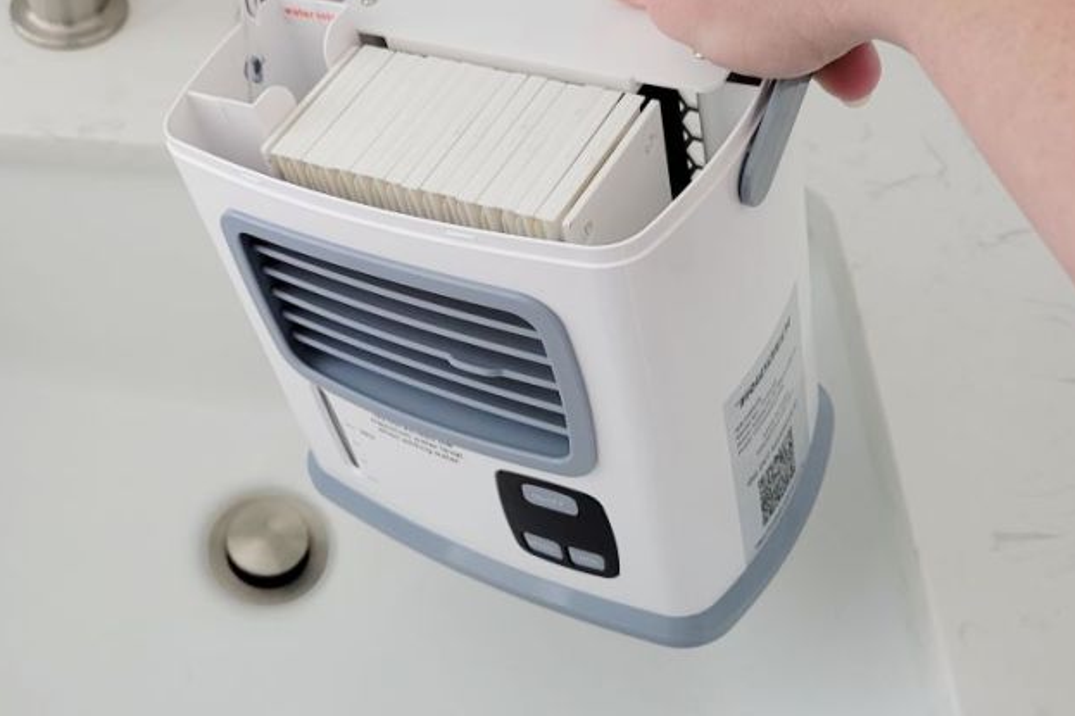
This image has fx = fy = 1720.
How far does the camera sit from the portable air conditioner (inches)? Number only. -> 18.8
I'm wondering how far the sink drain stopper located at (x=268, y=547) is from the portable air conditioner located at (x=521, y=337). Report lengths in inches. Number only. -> 11.4
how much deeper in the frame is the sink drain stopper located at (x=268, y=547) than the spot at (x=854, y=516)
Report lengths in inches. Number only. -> 3.9
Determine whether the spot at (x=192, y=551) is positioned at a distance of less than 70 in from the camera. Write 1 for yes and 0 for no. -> 1
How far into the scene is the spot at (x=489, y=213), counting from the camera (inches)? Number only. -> 17.7
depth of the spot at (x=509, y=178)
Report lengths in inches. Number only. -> 17.9
